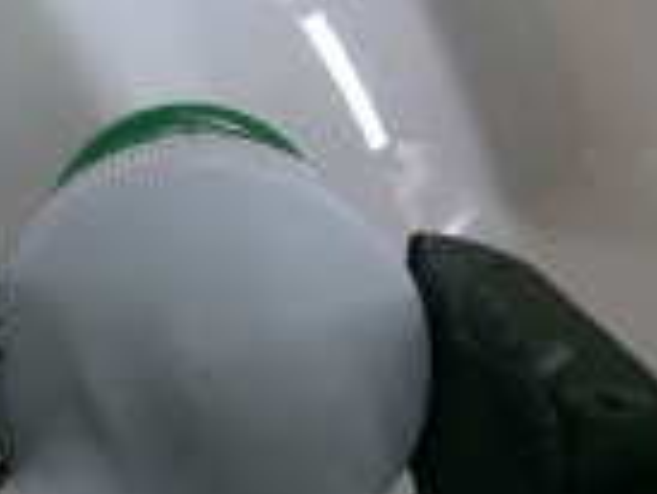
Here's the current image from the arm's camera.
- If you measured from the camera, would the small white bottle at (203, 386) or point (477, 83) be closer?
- The small white bottle at (203, 386) is closest.
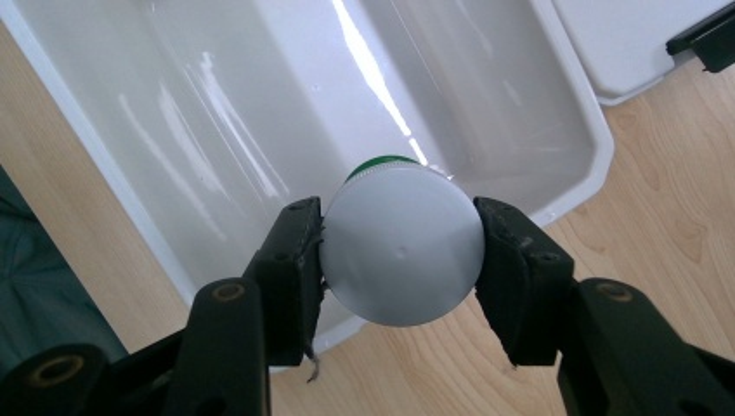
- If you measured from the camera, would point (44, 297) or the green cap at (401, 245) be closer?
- The green cap at (401, 245) is closest.
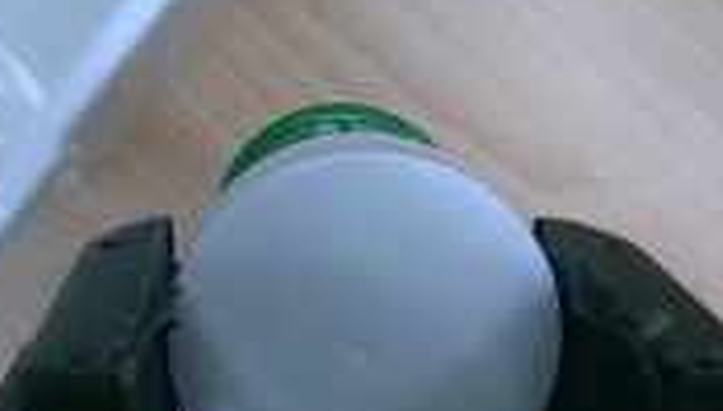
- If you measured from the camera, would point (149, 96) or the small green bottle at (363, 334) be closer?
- The small green bottle at (363, 334) is closest.
